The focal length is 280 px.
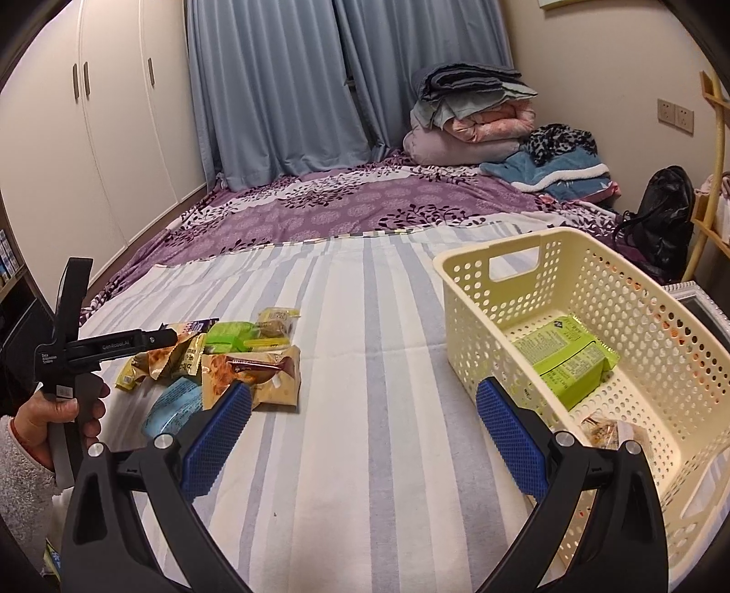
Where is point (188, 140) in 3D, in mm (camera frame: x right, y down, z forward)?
(-956, -870, 1120)

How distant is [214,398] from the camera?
219mm

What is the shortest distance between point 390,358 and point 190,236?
1.07 metres

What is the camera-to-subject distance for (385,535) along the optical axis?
14.0cm

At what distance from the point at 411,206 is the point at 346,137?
2.494 ft

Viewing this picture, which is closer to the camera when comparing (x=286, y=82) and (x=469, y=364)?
(x=469, y=364)

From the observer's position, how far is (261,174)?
1.35m

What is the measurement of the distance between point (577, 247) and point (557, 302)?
73 millimetres

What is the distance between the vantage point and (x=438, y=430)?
205 millimetres

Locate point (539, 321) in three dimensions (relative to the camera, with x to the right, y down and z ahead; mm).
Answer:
(202, 24, 279)

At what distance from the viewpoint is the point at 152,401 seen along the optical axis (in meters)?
0.26

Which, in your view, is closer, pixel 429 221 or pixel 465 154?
pixel 429 221

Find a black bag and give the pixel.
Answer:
[662, 214]

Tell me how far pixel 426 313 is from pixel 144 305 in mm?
599

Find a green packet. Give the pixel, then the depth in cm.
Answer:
(566, 360), 18.5 cm

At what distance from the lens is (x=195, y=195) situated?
4.121 feet

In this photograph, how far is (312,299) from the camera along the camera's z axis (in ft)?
1.28

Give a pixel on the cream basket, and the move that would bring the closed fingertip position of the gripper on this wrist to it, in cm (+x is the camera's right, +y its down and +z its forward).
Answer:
(461, 292), offset (6.4, -4.2, 5.1)

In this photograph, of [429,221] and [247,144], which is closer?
[429,221]

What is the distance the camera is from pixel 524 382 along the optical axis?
0.405ft
